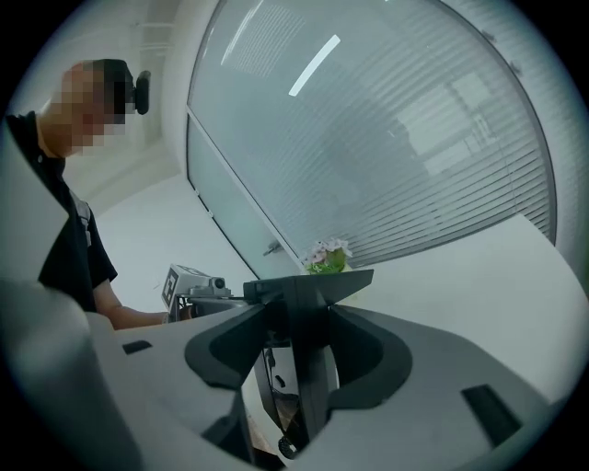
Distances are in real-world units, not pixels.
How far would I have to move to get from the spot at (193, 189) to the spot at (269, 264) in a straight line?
approx 128.4 centimetres
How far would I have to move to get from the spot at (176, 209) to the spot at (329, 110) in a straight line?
approx 168.3 centimetres
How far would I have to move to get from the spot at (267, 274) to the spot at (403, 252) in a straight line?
approx 108.0 centimetres
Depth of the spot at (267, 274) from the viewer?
The spot at (267, 274) sits about 123.2 centimetres away.
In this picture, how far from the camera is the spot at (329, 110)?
It's roughly 32.8 centimetres from the lens.
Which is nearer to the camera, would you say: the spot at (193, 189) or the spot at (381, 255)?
the spot at (381, 255)
